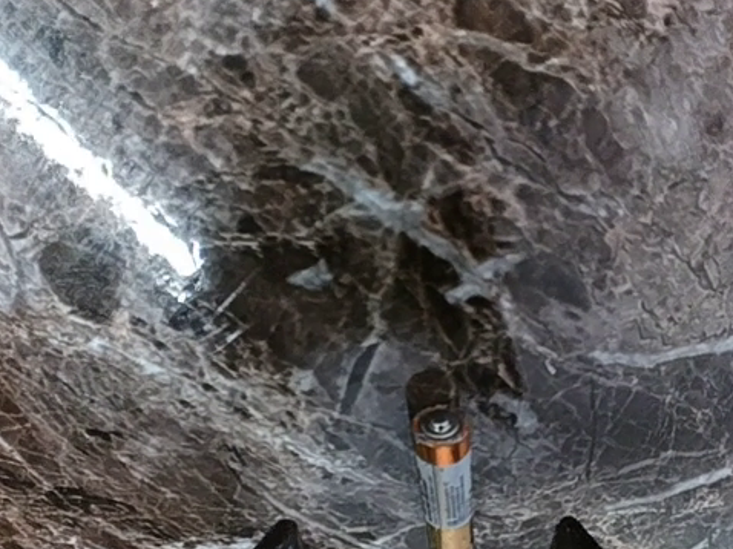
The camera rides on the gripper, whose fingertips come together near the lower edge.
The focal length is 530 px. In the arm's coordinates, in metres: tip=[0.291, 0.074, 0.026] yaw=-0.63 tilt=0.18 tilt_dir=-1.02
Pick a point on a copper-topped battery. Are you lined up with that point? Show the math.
Copper-topped battery: at (443, 485)
Going straight down, the gripper lands at: (420, 519)
Offset right in the image ≈ 0.004 m
Offset up in the image ≈ 0.013 m
Image right, in the arm's axes = (cos(yaw), sin(yaw)) = (cos(-0.63), sin(-0.63)) = (0.808, -0.589)
Image up, in the arm's axes = (-sin(yaw), cos(yaw)) = (0.589, 0.808)
Move = offset right × image right + offset up × image up = 0.004 × (0.808, -0.589) + 0.013 × (0.589, 0.808) = (0.011, 0.008) m
New position = tip + move = (0.291, 0.074) + (0.011, 0.008) = (0.302, 0.082) m
Distance to move = √(0.011² + 0.008²) = 0.014 m
Lined up (within 0.02 m)? 0.014 < 0.02, so yes
